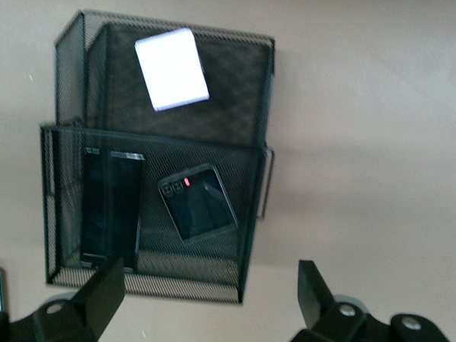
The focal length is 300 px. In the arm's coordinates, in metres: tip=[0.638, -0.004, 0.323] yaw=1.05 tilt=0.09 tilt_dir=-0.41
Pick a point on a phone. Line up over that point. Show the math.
Phone: at (195, 196)
Where the gripper would land: (220, 178)
Error right in the picture: about -0.031 m
Error up in the picture: about -0.021 m
Picture right, in the arm's axes = (cos(yaw), sin(yaw)) = (cos(1.05), sin(1.05)) = (0.498, 0.867)
Picture up, in the arm's axes = (-sin(yaw), cos(yaw)) = (-0.867, 0.498)
Move = error right * picture right + error up * picture up = -0.031 * (0.498, 0.867) + (-0.021) * (-0.867, 0.498) = (0.003, -0.037) m
Target = tip + move = (0.638, -0.004) + (0.003, -0.037) = (0.641, -0.041) m
Length of the move = sqrt(0.003^2 + (-0.037)^2) = 0.037 m
Lined up before the move (within 0.02 m)? 0.037 >= 0.02, so no
